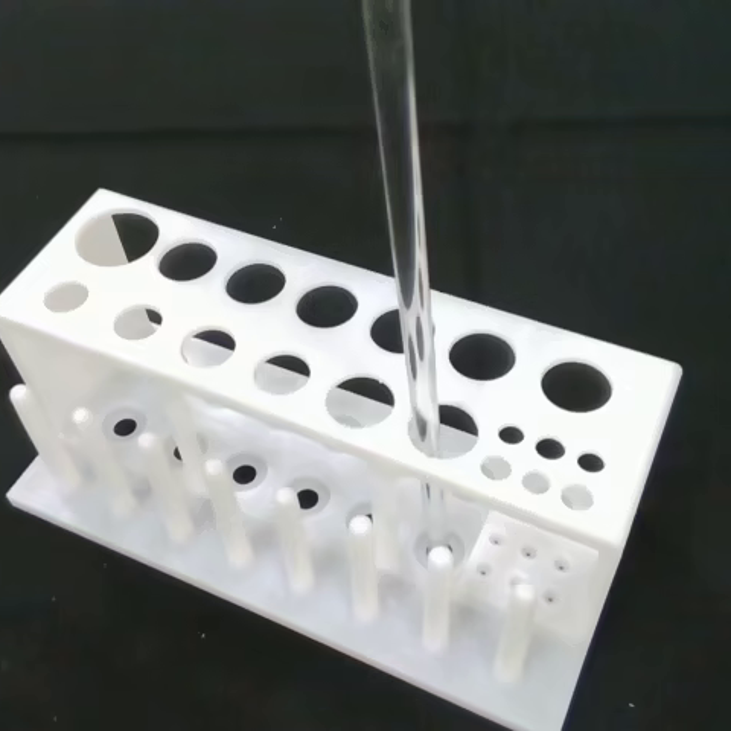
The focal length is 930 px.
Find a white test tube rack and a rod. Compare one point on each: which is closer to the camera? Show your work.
White test tube rack: at (212, 369), depth: about 30.6 cm
Rod: at (389, 26), depth: about 15.8 cm
Comparison: 15.8 < 30.6
Closer to the camera: rod
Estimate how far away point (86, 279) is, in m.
0.336
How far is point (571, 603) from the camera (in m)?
0.322
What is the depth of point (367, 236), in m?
0.467
